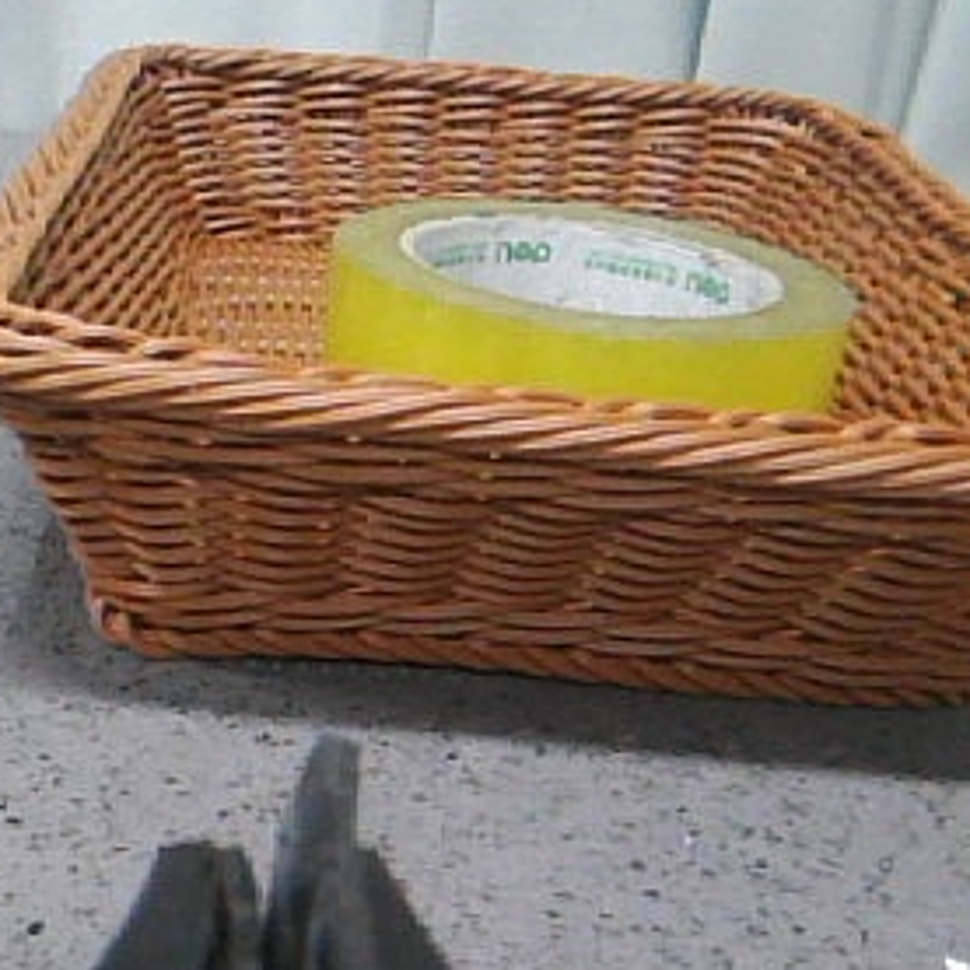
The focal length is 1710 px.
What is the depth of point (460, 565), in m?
0.30
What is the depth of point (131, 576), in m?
0.32
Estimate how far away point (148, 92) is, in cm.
54.7
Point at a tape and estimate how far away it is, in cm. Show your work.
Location: (442, 320)
Opposite edges: (329, 274), (844, 326)
Apparent span = √((844 − 329)² + (326 − 274)²) = 518 px
Physical span ≈ 10.4 cm
Distance = focal length × physical span ÷ apparent span = 1710 × 10.4 ÷ 518 = 34.3 cm
